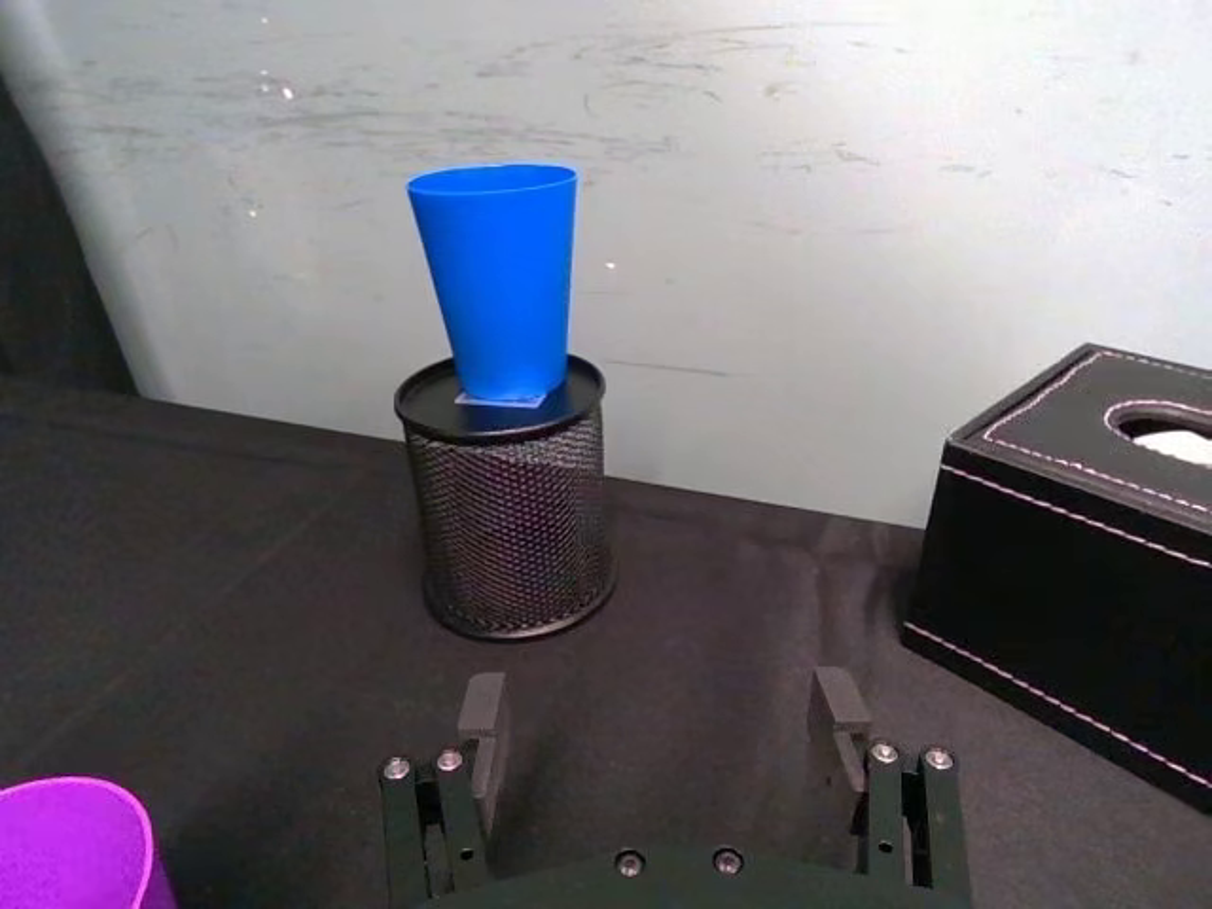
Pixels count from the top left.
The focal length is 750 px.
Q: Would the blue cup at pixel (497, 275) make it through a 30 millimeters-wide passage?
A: no
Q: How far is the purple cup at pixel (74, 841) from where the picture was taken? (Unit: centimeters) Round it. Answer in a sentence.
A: Seen from the camera, the purple cup at pixel (74, 841) lies at a depth of 17 centimeters.
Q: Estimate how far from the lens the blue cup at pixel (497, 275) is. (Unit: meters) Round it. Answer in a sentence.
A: In this image, the depth of the blue cup at pixel (497, 275) is roughly 0.27 meters.
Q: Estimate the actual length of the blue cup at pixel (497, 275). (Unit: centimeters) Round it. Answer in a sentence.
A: Judging from the image, the blue cup at pixel (497, 275) is about 10 centimeters long.
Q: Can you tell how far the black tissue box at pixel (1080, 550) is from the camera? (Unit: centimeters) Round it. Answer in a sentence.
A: From the viewpoint of this photo, the black tissue box at pixel (1080, 550) is 23 centimeters away.
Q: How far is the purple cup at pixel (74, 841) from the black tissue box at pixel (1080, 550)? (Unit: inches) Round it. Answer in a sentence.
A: In the real scene, the purple cup at pixel (74, 841) and the black tissue box at pixel (1080, 550) are separated by 11 inches, point to point.
